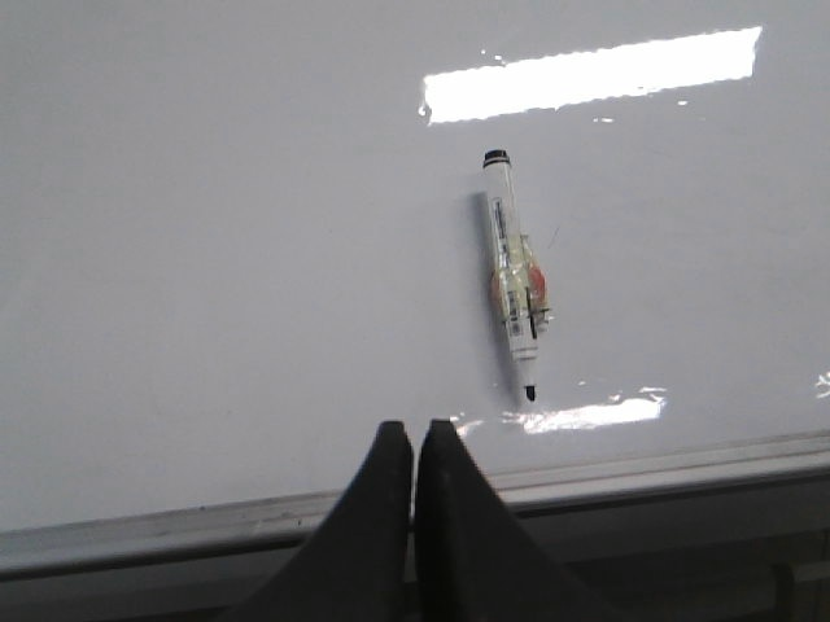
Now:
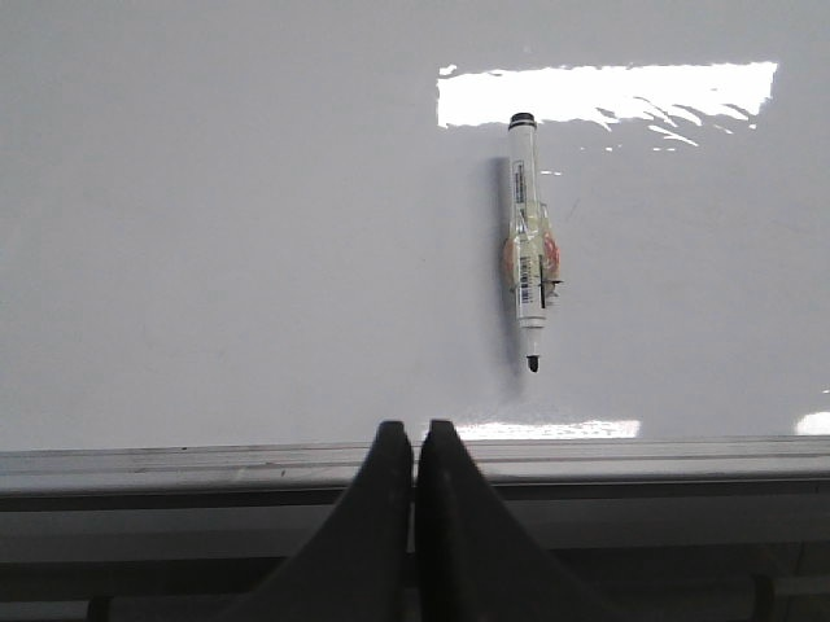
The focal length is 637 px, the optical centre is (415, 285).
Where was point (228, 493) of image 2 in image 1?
[249, 547]
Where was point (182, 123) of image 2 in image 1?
[168, 191]
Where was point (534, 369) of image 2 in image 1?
[532, 399]
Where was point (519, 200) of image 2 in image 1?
[500, 235]
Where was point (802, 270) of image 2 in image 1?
[786, 269]
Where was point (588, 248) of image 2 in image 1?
[573, 270]
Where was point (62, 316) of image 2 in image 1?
[74, 392]
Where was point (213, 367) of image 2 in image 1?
[222, 426]
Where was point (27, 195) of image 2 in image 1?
[28, 277]
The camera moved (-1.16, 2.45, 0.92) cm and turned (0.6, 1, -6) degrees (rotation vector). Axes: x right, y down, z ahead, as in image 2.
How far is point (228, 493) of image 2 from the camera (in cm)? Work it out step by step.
Same point in image 1: (249, 547)
Lens distortion: small
Corrected for the turn = (249, 547) rotated by (-0.6, -1, 6) degrees = (209, 537)
Parallax in y = 537 - 493 = 44 px
Pixels from centre = 537 - 285 = 252 px
Depth = (focal length · move down - pixels from centre · move ahead) / parallax = (637 · 2.45 - 252 · 0.92) / 44 = (1560.65 - 231.84) / 44 = 1328.81 / 44 = 30.2 cm
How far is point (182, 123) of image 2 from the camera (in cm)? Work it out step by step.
Same point in image 1: (168, 191)
Lens distortion: small
Corrected for the turn = (168, 191) rotated by (-0.6, -1, 6) degrees = (167, 171)
Parallax in y = 171 - 123 = 48 px
Pixels from centre = 171 - 285 = -114 px
Depth = (focal length · move down - pixels from centre · move ahead) / parallax = (637 · 2.45 - (-114) · 0.92) / 48 = (1560.65 - (-104.88)) / 48 = 1665.53 / 48 = 34.7 cm
